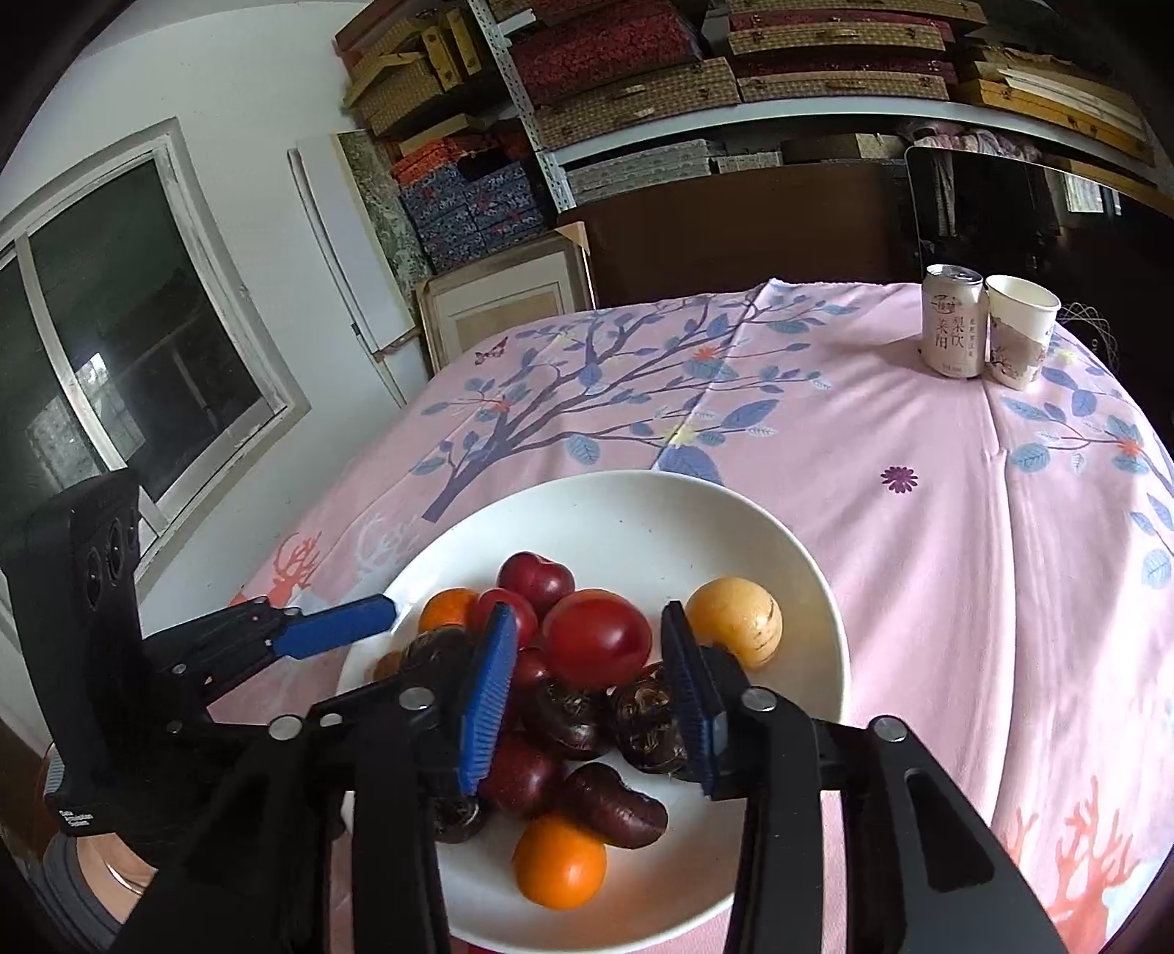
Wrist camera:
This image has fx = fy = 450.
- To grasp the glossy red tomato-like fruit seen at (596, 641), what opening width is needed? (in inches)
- 1.6in
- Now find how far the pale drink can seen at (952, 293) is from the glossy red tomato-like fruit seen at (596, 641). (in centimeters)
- 37.2cm
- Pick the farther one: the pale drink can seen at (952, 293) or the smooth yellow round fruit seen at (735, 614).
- the pale drink can
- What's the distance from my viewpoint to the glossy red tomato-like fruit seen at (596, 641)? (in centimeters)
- 15.5cm
